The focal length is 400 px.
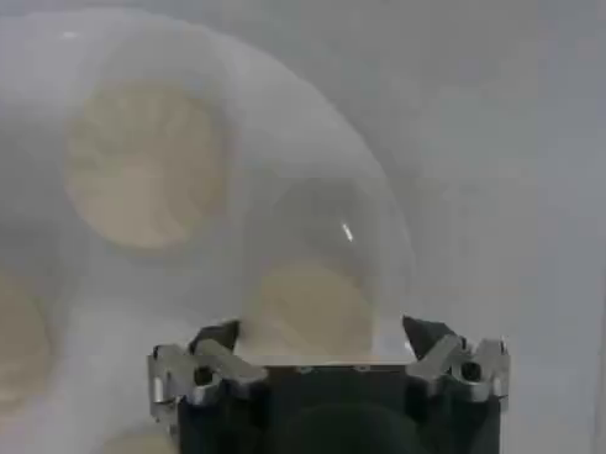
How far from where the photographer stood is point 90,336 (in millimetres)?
206

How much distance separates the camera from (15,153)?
0.19 meters

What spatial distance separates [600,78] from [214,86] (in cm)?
32.7

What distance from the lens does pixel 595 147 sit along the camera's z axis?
33.4 cm

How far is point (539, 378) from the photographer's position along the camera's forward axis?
308 mm

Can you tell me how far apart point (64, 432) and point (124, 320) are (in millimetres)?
62

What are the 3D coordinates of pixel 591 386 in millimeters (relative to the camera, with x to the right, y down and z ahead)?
(239, 132, 327)

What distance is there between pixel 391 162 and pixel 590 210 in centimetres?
19.2

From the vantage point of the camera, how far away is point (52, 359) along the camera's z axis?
0.20 metres

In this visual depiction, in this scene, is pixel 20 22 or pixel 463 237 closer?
pixel 20 22

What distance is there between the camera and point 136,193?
0.21 metres

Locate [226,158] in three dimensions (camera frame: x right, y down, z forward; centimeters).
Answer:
(-4.3, -3.8, 22.8)

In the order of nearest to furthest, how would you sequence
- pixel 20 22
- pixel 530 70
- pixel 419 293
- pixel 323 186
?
pixel 20 22 → pixel 323 186 → pixel 419 293 → pixel 530 70

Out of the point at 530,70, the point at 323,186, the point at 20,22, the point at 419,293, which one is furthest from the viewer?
the point at 530,70

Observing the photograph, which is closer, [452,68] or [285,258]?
[285,258]

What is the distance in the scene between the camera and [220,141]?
0.23 metres

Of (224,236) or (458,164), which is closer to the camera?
(224,236)

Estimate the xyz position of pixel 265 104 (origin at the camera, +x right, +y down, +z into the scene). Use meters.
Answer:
(-0.021, -0.068, 0.225)

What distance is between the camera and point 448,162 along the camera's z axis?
0.936 ft

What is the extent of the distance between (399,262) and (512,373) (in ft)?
0.46

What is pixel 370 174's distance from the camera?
24.1cm

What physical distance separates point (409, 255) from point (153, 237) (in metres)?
0.15

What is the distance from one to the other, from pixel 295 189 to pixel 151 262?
9.1 centimetres
